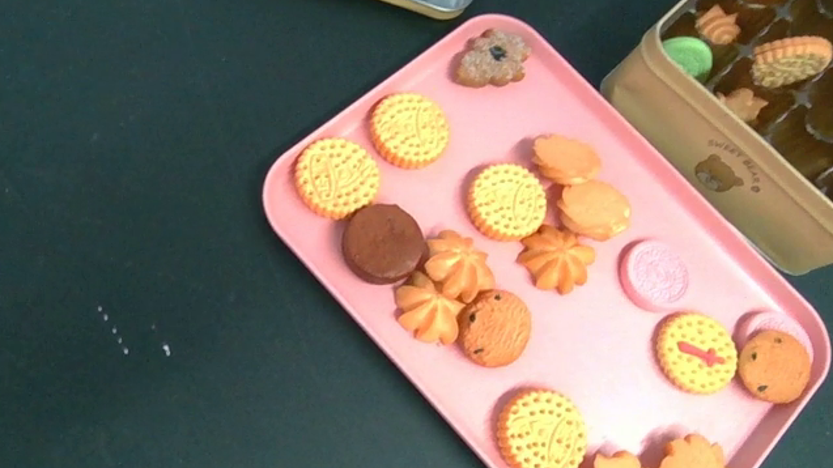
the brown cookie located at (494, 319) width across (cm) = 3.9
the pink tray depth from viewpoint (cm) = 32.4
